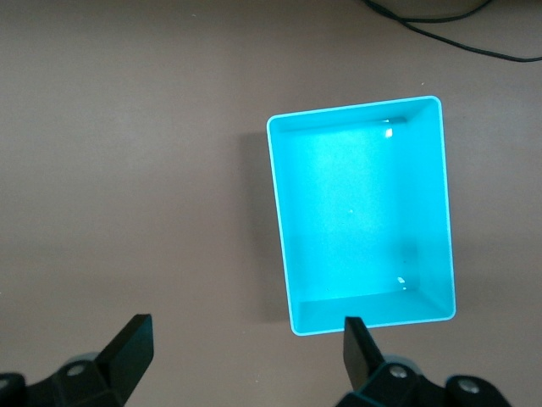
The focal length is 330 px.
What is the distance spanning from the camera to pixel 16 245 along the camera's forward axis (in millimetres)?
587

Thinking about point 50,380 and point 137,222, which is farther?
point 137,222

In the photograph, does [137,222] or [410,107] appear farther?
[137,222]

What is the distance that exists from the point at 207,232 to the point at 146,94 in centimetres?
25.7

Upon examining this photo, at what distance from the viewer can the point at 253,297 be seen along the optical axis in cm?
58.2

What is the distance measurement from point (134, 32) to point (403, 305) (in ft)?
2.057

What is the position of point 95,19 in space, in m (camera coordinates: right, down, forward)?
(-0.298, -0.311, 0.543)

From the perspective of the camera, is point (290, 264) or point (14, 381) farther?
point (290, 264)

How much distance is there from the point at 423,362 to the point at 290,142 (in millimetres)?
459

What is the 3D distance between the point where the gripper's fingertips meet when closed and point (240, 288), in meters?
0.430

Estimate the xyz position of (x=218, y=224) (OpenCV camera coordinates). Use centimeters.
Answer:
(-9.6, 3.4, 57.1)

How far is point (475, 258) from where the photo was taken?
0.562m

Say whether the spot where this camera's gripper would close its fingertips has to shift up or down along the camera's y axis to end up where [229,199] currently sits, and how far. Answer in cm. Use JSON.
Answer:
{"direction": "up", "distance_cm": 6.9}

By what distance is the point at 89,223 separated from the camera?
57.9cm

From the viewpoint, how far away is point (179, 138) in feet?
1.832

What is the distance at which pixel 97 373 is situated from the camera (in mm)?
108

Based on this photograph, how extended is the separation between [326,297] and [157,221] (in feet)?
1.064

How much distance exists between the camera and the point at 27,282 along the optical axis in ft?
1.948

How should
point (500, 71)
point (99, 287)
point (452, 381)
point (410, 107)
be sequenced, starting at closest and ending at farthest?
point (452, 381) < point (410, 107) < point (500, 71) < point (99, 287)

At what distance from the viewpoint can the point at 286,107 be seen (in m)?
0.548

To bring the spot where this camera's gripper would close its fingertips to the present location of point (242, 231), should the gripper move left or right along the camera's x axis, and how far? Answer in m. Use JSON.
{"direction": "left", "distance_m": 0.042}

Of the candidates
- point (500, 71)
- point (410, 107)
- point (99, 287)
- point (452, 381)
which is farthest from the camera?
point (99, 287)

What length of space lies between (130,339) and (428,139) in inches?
18.70

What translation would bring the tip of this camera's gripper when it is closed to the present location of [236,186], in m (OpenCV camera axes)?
(-0.052, -0.090, 0.400)

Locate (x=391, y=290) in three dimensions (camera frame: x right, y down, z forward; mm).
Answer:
(207, 149, 571)

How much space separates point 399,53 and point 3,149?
2.288ft

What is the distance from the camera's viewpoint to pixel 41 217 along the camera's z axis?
0.581 m
